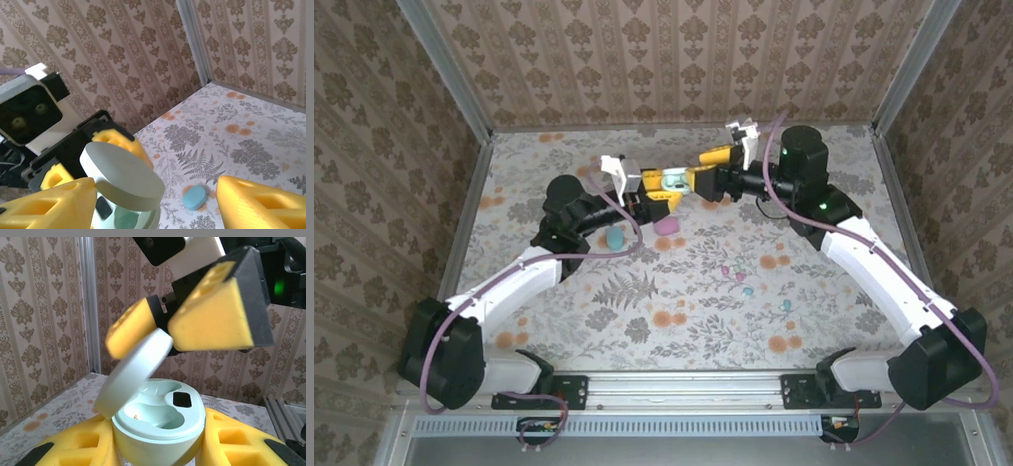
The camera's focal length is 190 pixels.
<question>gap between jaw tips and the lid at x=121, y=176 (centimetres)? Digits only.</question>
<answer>2.2</answer>
